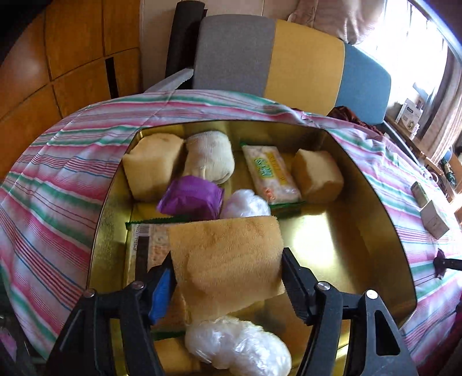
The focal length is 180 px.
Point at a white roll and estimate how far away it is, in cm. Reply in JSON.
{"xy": [209, 156], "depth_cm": 18.3}
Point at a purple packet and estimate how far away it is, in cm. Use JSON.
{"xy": [191, 198], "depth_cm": 15.4}
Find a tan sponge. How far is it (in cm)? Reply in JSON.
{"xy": [227, 254], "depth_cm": 9.6}
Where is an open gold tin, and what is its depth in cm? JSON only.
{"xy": [372, 219], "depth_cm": 15.9}
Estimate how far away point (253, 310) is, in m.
0.130
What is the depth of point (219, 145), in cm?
19.5
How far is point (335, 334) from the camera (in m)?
0.042
